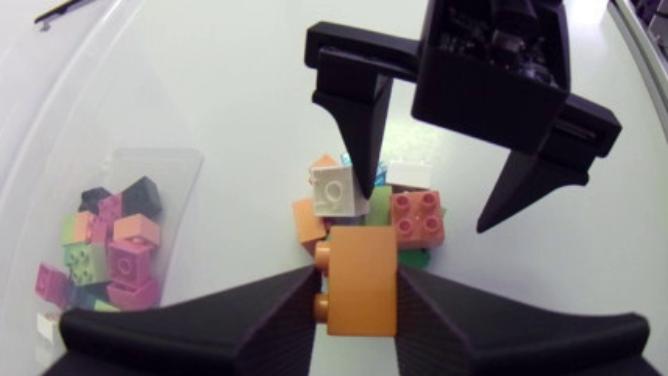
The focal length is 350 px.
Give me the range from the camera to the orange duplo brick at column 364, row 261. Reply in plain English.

10.0cm from the camera.

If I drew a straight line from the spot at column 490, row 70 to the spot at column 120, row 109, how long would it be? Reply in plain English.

I get 21.6cm.

